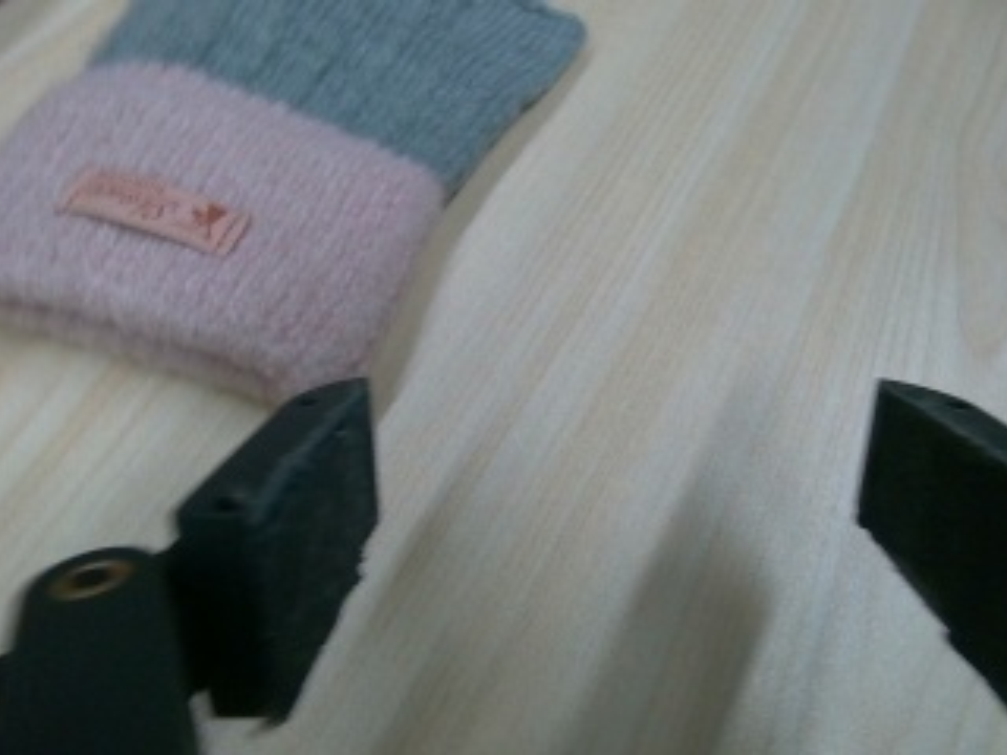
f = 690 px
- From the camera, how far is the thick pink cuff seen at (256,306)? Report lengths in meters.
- 0.122 meters.
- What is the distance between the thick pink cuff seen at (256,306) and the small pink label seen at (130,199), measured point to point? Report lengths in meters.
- 0.032 meters.
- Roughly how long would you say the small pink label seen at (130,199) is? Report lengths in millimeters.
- 32 millimeters.
